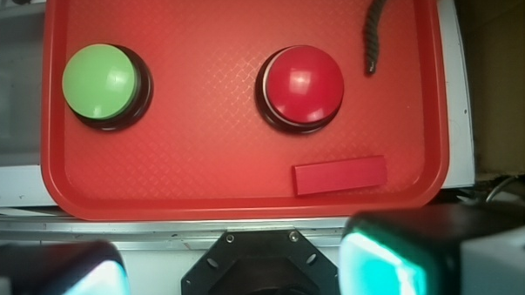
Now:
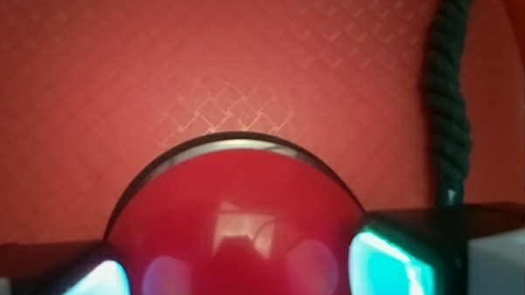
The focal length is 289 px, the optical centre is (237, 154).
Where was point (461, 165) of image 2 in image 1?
[374, 58]
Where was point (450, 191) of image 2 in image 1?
[370, 67]
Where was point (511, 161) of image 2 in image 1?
[402, 60]
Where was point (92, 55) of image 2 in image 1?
[241, 20]
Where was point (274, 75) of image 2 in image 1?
[308, 27]
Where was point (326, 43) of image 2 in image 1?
[327, 15]
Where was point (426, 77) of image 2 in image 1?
[365, 27]
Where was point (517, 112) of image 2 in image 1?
[407, 41]
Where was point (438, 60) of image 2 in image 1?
[368, 21]
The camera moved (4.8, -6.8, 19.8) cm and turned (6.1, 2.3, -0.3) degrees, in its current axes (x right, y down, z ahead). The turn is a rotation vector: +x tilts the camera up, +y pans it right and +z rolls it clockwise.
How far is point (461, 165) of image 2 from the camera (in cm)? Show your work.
Match in image 1: (374, 58)
Lens distortion: too large to triangulate
Depth by eye ≈ 9.4 cm
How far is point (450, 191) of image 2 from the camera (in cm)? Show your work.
Match in image 1: (370, 67)
Lens distortion: too large to triangulate
Depth by eye ≈ 9.5 cm
